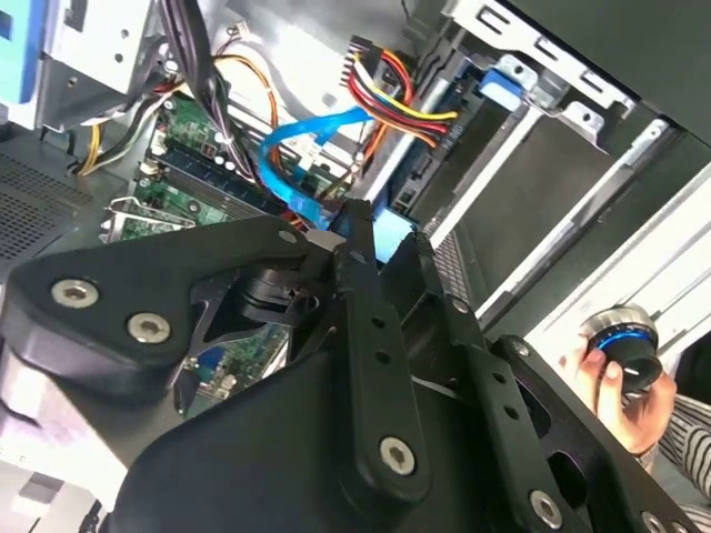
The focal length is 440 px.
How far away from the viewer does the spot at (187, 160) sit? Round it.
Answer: around 33 centimeters
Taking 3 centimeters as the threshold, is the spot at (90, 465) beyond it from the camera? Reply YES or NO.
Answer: YES
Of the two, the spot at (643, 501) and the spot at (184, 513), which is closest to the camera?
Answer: the spot at (184, 513)
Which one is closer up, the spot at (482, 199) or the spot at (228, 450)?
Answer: the spot at (228, 450)
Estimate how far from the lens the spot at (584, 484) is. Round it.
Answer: around 9 centimeters
